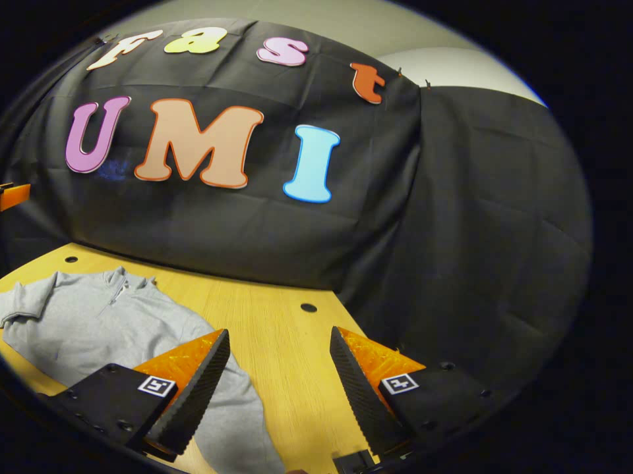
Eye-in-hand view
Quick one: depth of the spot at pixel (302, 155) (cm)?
69.2 cm
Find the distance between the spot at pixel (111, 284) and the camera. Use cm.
34.3 cm
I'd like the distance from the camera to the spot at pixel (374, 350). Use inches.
4.3 in
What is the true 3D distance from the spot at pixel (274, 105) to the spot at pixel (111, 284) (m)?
0.836 m
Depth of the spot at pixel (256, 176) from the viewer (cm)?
64.0 cm
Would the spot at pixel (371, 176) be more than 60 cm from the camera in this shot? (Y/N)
Y
